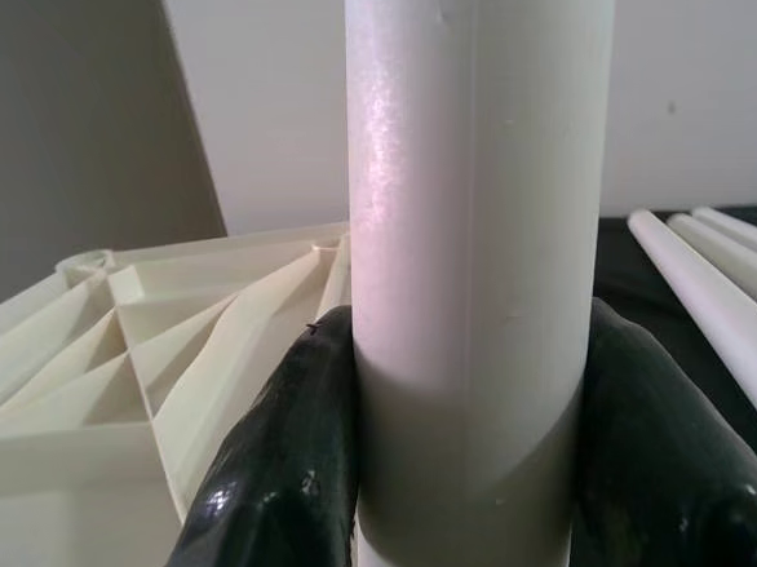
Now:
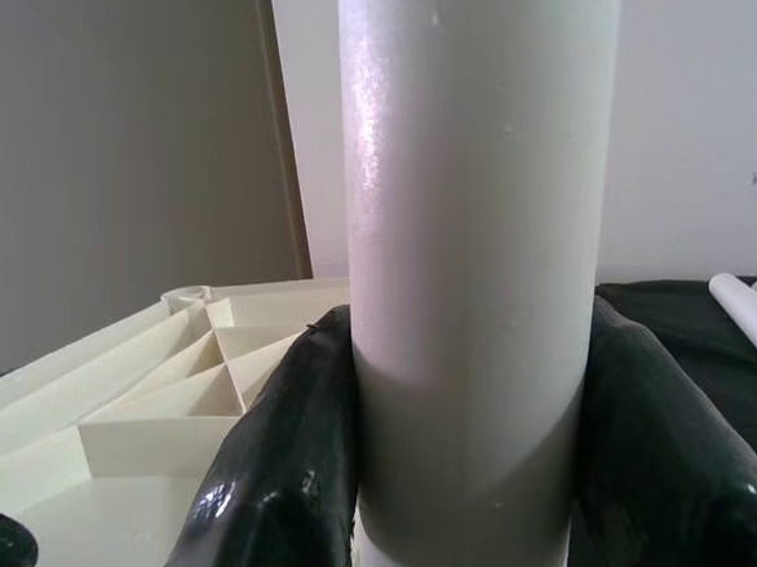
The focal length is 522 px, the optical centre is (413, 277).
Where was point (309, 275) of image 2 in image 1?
[221, 231]
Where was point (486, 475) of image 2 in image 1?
moved
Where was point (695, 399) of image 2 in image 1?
on the gripper
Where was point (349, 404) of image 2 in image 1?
on the gripper
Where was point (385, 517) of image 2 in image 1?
on the gripper
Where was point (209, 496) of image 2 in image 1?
on the gripper
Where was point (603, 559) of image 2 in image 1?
on the gripper
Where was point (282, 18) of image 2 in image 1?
out of view
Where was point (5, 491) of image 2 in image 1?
out of view
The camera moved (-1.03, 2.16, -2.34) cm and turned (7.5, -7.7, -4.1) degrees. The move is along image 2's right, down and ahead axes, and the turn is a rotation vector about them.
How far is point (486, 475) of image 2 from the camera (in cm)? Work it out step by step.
In image 1: it moved, so can't triangulate
Depth by eye: about 6.8 cm
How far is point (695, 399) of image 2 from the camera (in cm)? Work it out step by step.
In image 1: it moves with the camera, so can't triangulate
Depth by eye: about 6.2 cm
